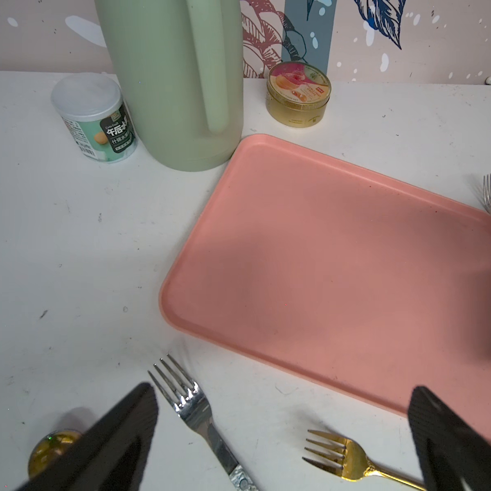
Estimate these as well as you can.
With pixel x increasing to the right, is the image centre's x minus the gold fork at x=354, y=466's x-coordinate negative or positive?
Negative

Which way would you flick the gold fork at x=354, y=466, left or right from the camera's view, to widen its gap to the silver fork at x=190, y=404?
Right

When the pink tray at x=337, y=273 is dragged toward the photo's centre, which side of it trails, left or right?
Right

